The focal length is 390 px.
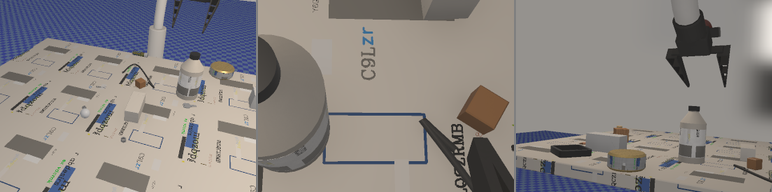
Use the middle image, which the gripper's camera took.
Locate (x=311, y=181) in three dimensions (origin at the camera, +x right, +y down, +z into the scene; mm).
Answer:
(-57, 66, 297)

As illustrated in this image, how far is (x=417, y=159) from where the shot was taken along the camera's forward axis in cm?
31.1

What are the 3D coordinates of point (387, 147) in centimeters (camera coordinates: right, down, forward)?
(0.1, 4.1, 31.1)

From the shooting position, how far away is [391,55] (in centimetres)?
33.2

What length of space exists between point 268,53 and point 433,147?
0.181m

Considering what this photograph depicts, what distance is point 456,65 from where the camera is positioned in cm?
33.6

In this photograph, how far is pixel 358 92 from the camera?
32.0 centimetres

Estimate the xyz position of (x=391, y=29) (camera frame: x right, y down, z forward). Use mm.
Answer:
(4, -57, 339)

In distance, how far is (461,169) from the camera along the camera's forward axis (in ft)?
1.006

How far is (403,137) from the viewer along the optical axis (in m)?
0.314

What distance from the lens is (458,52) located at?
1.114 feet

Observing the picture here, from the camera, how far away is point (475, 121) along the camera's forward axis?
30.5 cm

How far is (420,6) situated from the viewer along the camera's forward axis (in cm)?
34.8
